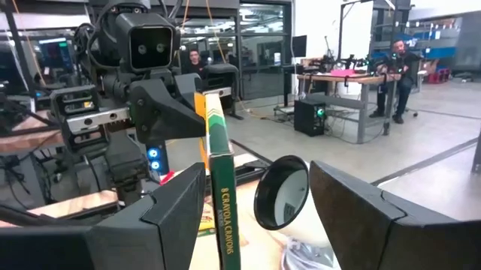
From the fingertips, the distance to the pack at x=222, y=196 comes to 2.4 cm.
